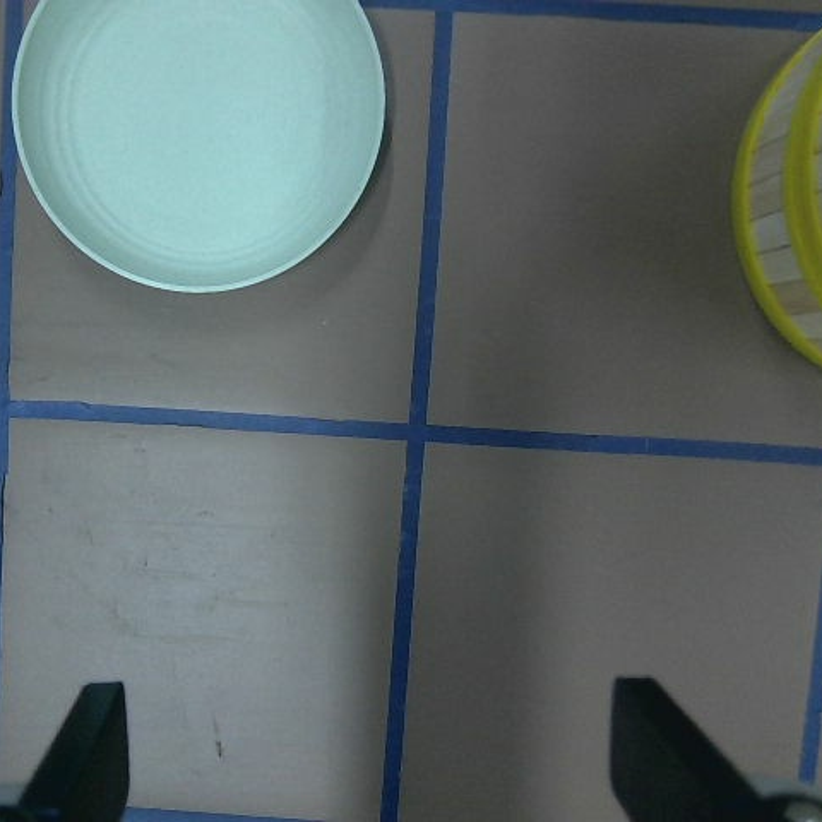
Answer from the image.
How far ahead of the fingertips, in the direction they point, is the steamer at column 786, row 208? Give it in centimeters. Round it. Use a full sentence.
The steamer at column 786, row 208 lies ahead of the gripper tips, along the gripper axis, by 24 centimeters.
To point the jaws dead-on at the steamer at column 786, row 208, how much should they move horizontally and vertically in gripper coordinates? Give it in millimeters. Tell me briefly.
Move the gripper 225 millimeters right and 134 millimeters up.
